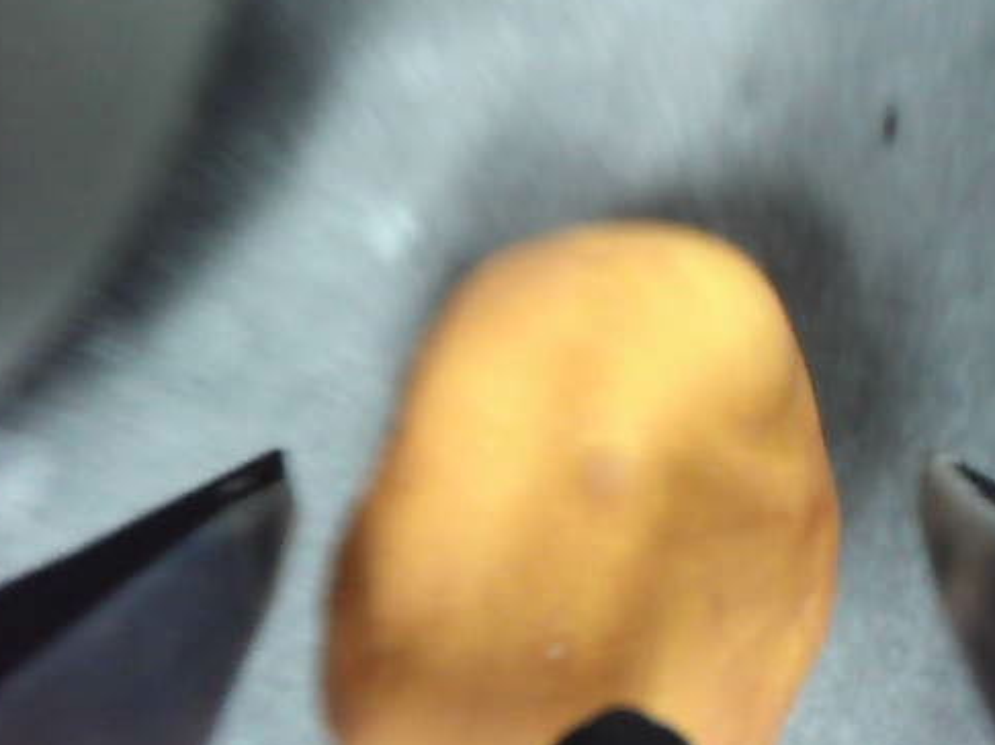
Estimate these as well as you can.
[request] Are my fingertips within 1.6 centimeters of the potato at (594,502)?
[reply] Nope.
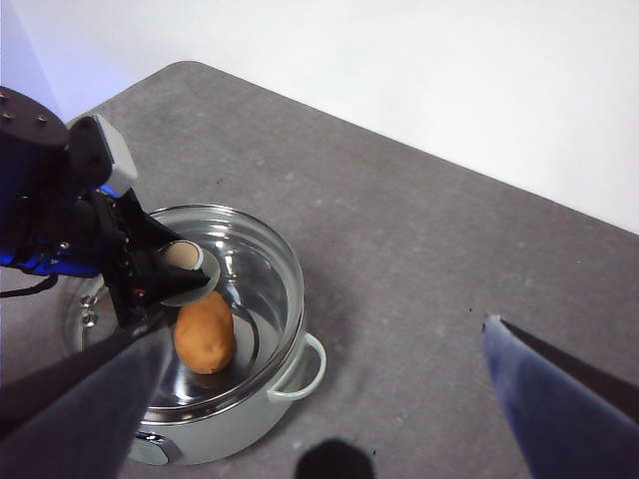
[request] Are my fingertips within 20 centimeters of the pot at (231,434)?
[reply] Nope.
